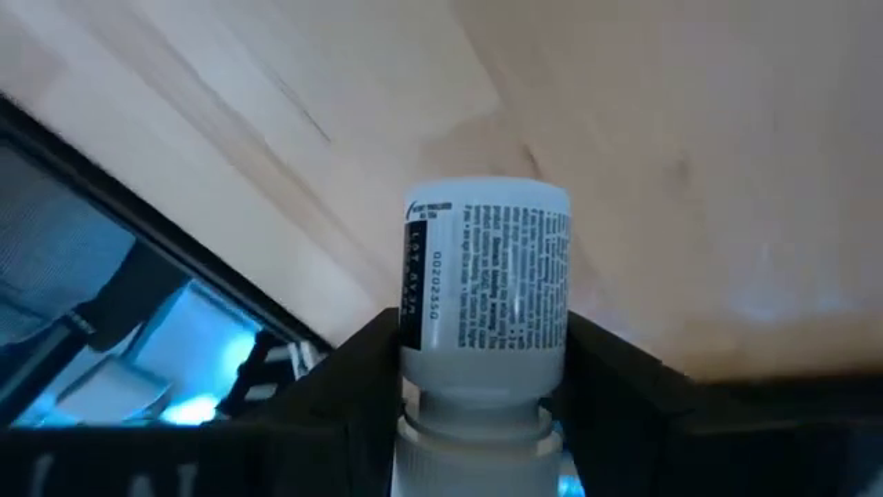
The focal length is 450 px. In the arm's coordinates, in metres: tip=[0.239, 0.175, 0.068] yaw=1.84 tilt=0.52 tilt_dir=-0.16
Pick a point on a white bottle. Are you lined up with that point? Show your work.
White bottle: pixel (486, 282)
Where the gripper would land: (514, 150)
Offset right in the picture ≈ 0.001 m
Offset up in the picture ≈ 0.033 m (as if seen from straight overhead; perspective puts the point's pixel below the landing spot)
Picture right, in the arm's axes = (cos(yaw), sin(yaw)) = (cos(1.84), sin(1.84)) = (-0.266, 0.964)
Picture up, in the arm's axes = (-sin(yaw), cos(yaw)) = (-0.964, -0.266)
Move = offset right × picture right + offset up × picture up = 0.001 × (-0.266, 0.964) + 0.033 × (-0.964, -0.266) = (-0.032, -0.008) m
Target = tip + move = (0.239, 0.175) + (-0.032, -0.008) = (0.207, 0.167) m
Length of the move = √((-0.032)² + (-0.008)²) = 0.033 m
Lined up (within 0.02 m)? 0.033 ≥ 0.02, so no
